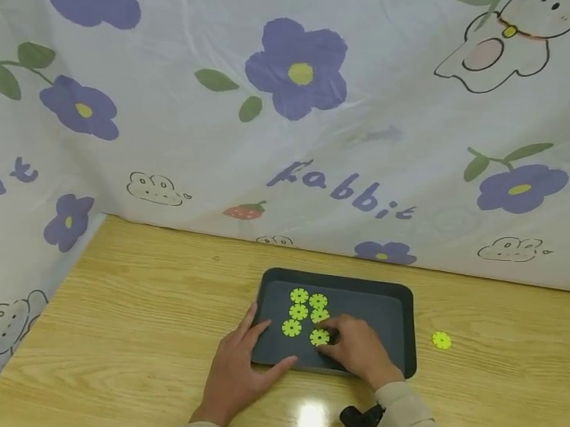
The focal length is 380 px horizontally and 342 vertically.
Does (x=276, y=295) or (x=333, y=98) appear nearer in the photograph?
(x=333, y=98)

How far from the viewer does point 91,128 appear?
1.884 feet

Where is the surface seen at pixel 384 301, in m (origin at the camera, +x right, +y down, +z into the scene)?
(0.186, 0.183, 0.696)

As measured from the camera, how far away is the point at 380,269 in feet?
2.403

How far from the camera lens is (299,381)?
57.6cm

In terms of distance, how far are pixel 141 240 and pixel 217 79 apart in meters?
0.427

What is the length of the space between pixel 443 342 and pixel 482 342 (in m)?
0.072

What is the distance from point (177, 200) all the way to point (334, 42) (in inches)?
16.04

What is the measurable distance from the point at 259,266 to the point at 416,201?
1.028 ft

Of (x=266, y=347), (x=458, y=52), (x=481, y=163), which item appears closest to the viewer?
(x=458, y=52)

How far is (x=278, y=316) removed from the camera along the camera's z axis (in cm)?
65.2

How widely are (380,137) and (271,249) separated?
351 mm

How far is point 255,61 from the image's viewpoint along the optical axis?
16.92 inches

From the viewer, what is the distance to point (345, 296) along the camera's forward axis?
0.691m

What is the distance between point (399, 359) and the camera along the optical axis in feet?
1.965

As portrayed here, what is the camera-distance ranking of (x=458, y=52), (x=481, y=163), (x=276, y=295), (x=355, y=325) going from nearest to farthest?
1. (x=458, y=52)
2. (x=481, y=163)
3. (x=355, y=325)
4. (x=276, y=295)

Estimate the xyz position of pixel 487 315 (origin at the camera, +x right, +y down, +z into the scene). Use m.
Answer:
(0.372, 0.208, 0.668)

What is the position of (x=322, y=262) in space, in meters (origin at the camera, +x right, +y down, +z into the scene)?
(0.071, 0.105, 0.726)

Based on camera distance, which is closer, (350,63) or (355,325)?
(350,63)

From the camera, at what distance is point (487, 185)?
0.514 meters

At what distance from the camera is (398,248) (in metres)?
0.684

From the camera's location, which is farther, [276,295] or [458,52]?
[276,295]

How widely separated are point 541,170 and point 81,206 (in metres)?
0.739
